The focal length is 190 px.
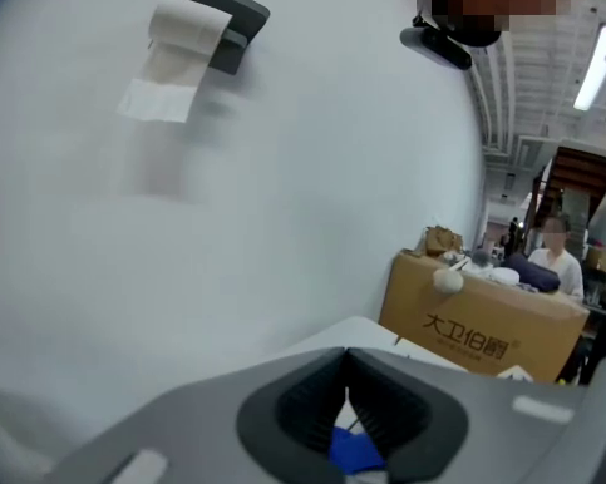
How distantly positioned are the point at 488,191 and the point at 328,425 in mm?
5442

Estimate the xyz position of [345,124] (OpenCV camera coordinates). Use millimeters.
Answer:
(112, -342, 491)

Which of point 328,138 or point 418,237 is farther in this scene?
point 418,237

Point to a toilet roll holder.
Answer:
(222, 0)

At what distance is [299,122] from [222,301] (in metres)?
0.440

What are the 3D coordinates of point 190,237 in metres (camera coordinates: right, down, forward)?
(-0.210, -0.010, 0.336)

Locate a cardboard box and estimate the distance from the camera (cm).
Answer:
(486, 317), 45.8 cm

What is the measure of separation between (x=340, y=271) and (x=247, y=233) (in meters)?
0.335

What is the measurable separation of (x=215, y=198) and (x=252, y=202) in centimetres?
7.7

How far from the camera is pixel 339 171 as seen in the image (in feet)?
1.691

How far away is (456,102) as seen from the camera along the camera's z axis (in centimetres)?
104.5

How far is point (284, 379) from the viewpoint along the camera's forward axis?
0.223 feet

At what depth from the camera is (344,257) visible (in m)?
0.603

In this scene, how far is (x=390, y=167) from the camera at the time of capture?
0.660 metres

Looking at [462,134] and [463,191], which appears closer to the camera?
[462,134]

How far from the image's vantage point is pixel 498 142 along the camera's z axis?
1859 mm

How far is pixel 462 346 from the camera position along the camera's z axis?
515 mm

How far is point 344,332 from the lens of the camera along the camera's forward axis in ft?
1.430

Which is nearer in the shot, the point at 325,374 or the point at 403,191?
the point at 325,374
